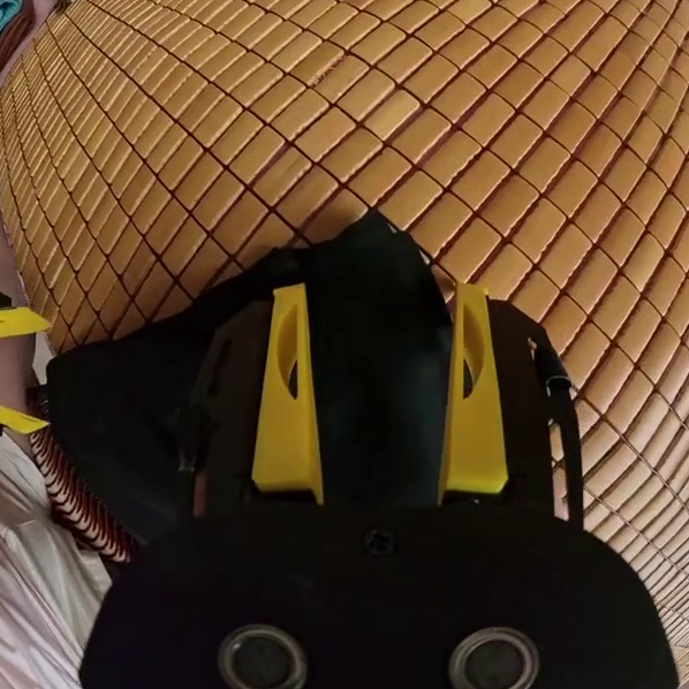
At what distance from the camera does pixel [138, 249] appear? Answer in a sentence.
Pixel [138, 249] sits 263 mm from the camera.
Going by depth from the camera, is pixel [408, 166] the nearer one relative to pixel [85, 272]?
yes
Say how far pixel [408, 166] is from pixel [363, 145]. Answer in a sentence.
Pixel [363, 145] lies at a distance from pixel [408, 166] of about 40 mm.
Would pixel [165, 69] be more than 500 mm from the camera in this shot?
no
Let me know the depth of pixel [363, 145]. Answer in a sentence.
Pixel [363, 145] has a depth from the camera of 218 mm.
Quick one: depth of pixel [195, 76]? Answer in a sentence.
Measured from the camera, pixel [195, 76] is 232 mm away.
